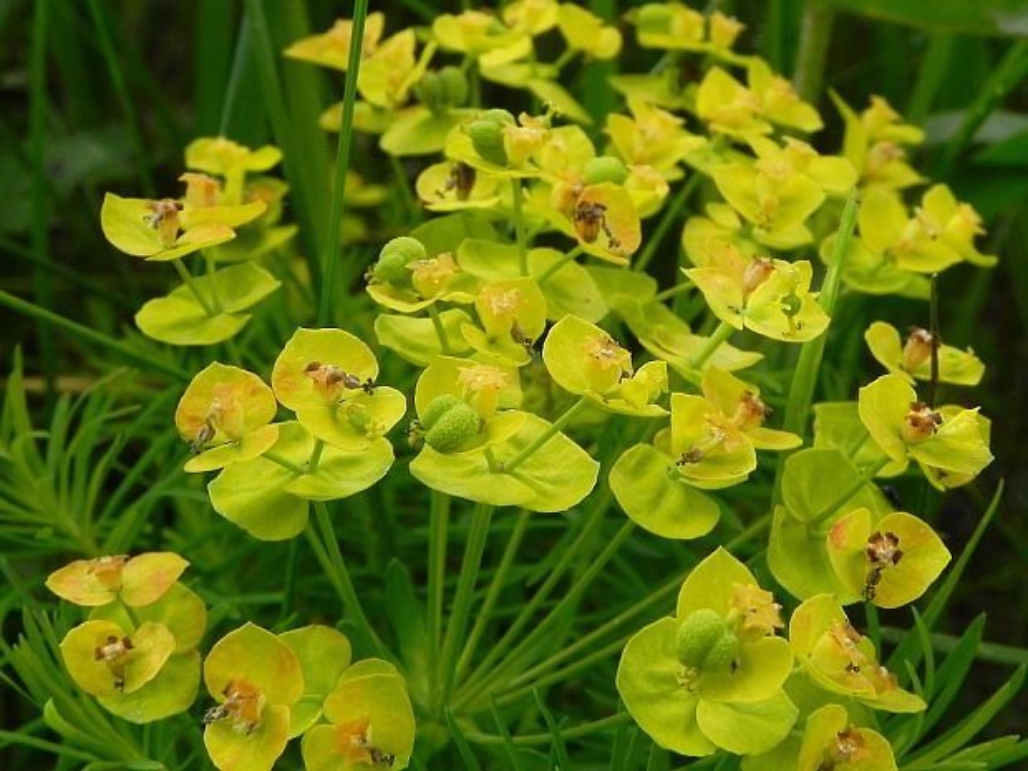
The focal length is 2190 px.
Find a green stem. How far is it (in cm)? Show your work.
Pixel: (818, 344)
Edge pixels: (781, 466), (854, 188)
Apparent span = sqrt((854 - 781)**2 + (466 - 188)**2) = 287 px
Physical span ~ 1.8 cm
Depth = focal length * physical span / apparent span = 2190 * 1.8 / 287 = 13.7 cm
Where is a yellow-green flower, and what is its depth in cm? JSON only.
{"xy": [761, 294], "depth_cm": 13.1}
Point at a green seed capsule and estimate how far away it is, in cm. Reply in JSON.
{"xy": [707, 642], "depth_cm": 11.7}
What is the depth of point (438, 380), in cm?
12.6
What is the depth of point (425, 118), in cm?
16.4
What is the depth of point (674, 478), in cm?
12.9
